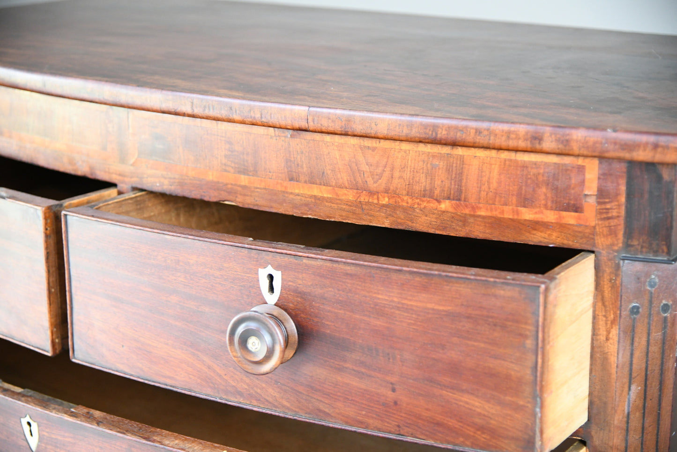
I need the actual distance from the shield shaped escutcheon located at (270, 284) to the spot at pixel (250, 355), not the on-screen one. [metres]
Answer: 0.059
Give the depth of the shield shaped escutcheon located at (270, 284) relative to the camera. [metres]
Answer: 0.886
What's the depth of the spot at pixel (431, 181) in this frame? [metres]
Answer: 0.875
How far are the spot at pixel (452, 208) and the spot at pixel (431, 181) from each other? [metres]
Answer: 0.028
